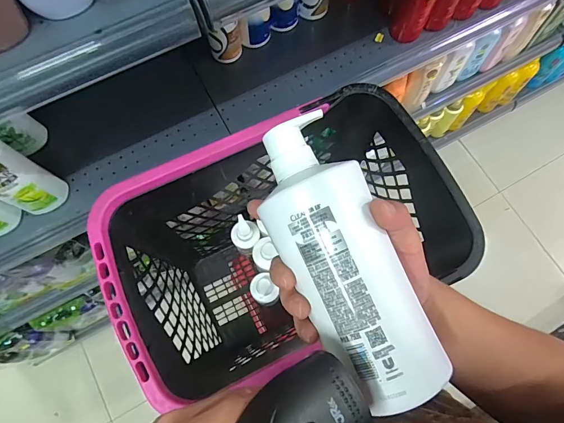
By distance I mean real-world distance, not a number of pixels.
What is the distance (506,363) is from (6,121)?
79.5 cm

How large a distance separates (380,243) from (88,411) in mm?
1488

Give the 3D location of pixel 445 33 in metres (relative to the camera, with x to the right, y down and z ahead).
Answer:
(0.376, -0.408, 0.817)

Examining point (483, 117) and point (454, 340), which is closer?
point (454, 340)

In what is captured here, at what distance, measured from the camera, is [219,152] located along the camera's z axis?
1.950 ft

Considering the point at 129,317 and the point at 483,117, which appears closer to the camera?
the point at 129,317

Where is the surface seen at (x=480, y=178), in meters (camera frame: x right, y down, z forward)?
(0.890, -0.149, 1.580)

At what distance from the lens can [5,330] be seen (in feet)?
3.115

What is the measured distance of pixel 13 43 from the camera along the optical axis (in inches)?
15.07

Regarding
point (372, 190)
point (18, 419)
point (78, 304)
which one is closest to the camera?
point (372, 190)

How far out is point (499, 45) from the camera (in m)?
1.047

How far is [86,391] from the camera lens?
132.0 centimetres

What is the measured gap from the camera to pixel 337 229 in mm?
251

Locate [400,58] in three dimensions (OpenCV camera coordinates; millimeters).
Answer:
(260, -335, 780)

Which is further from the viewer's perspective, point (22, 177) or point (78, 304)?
point (78, 304)

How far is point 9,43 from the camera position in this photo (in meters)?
0.382

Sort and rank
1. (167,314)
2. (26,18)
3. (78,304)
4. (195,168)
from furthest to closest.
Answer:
(78,304) > (167,314) > (195,168) > (26,18)

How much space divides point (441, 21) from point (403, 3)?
0.108 m

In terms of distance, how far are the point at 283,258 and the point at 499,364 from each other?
0.214 meters

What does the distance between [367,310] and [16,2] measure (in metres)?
0.444

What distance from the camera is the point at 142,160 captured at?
0.709m

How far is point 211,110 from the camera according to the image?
2.430ft

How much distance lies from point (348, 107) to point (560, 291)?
1.371m
